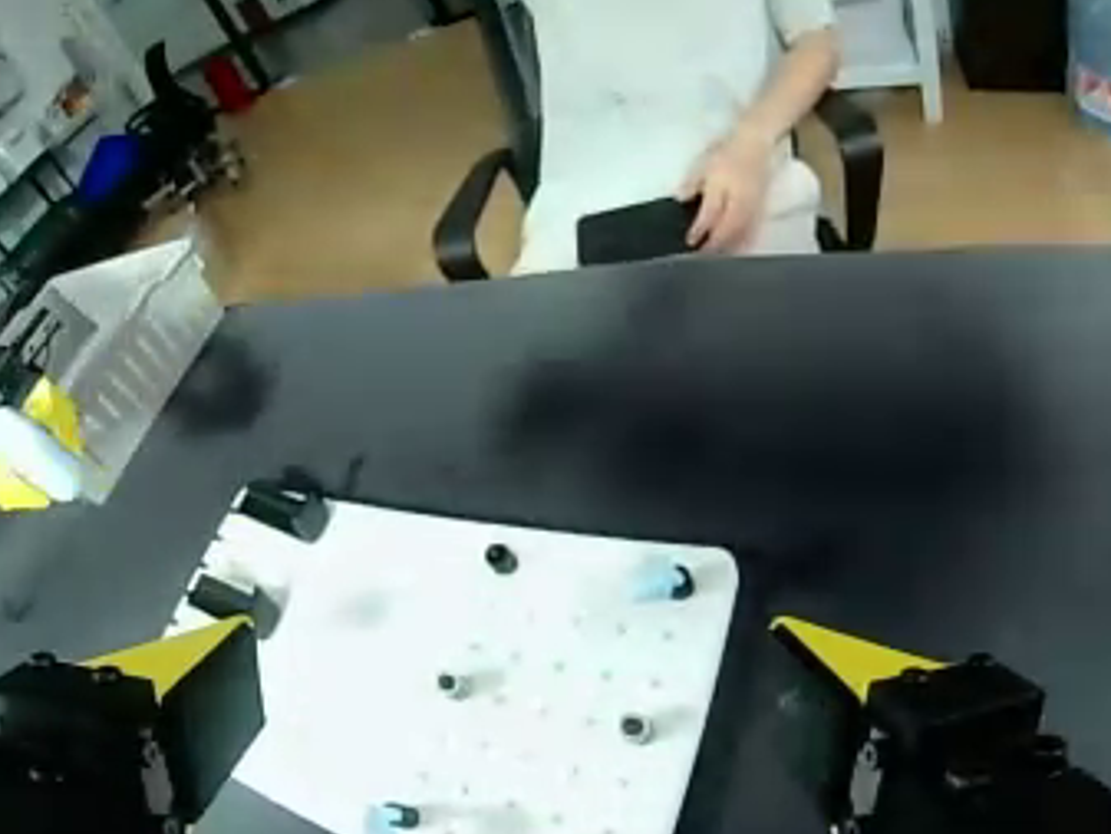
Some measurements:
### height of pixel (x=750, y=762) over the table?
It's 0.0 inches up.

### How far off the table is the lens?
The camera is at 10.1 inches.

